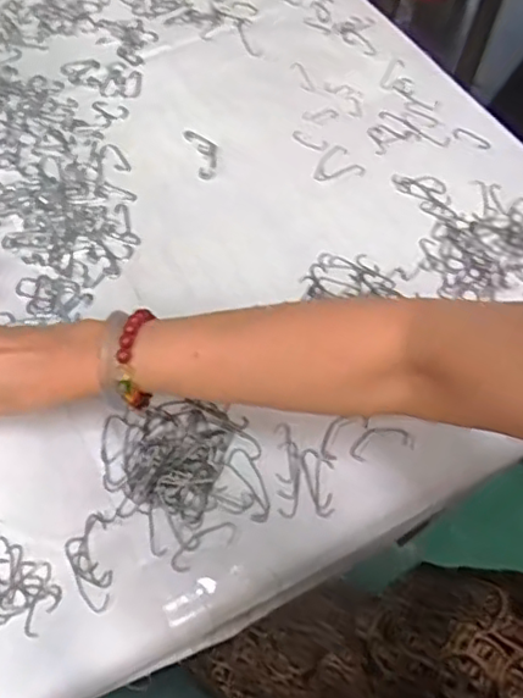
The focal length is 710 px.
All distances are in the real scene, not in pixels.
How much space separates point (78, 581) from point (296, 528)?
5.72 inches

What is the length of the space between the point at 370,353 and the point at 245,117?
0.340 m

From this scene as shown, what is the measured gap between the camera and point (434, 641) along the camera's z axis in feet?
1.706

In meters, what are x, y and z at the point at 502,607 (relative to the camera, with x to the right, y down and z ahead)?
(0.156, 0.168, 0.521)

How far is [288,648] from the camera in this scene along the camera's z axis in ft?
2.220

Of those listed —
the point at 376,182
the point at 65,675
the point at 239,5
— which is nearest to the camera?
the point at 65,675

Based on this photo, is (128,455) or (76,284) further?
(76,284)

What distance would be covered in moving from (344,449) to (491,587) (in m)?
0.144

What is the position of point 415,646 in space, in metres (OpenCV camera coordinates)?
(0.101, 0.200, 0.531)

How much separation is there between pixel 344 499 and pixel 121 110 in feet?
1.328

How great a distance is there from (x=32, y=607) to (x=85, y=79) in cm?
47.7

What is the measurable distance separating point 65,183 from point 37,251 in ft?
0.248

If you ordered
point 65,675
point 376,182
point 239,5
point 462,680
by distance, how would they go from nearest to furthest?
point 65,675
point 462,680
point 376,182
point 239,5

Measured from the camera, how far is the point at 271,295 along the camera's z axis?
57.5cm

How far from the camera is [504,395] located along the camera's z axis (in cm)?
35.3

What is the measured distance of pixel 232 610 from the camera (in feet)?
1.537

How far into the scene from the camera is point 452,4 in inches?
62.74

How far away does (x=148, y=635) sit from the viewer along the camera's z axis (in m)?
0.449

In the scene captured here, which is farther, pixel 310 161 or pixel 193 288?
pixel 310 161

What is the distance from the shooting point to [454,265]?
60.0 cm

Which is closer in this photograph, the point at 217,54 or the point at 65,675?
the point at 65,675

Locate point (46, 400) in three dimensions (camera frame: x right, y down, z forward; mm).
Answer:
(-138, 33, 443)

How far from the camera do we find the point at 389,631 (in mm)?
561
